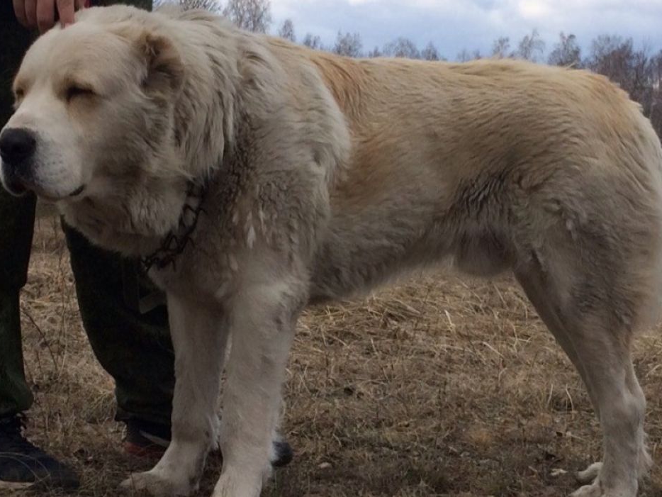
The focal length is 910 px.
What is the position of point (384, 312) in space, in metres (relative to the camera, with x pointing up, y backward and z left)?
(-0.44, -6.24, -0.37)

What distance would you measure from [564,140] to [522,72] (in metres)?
0.34

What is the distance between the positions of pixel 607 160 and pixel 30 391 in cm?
216

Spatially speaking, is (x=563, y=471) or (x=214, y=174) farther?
(x=563, y=471)

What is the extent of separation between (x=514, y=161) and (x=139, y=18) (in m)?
1.34

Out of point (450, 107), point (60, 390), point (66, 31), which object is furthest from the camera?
point (60, 390)

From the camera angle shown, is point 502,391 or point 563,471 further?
point 502,391

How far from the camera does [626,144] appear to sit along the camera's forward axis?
3252mm

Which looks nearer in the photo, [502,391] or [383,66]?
[383,66]

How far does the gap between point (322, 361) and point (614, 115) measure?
239 centimetres

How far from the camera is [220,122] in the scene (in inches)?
109

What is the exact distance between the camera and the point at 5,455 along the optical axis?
2.92 m

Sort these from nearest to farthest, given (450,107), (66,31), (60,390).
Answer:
(66,31) → (450,107) → (60,390)

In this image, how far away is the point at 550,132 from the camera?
124 inches

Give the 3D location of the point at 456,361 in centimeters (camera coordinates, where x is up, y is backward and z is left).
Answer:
(-67, -539, -74)

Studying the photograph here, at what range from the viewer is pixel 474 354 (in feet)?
18.0

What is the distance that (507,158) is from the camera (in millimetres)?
3169

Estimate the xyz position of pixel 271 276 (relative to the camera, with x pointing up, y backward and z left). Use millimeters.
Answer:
(-85, -2799, 185)

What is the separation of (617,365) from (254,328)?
4.39ft

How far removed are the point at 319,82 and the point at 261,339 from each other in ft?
2.86

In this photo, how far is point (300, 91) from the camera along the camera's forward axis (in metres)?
2.95

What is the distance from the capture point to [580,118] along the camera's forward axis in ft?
10.4

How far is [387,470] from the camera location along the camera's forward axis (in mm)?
3379
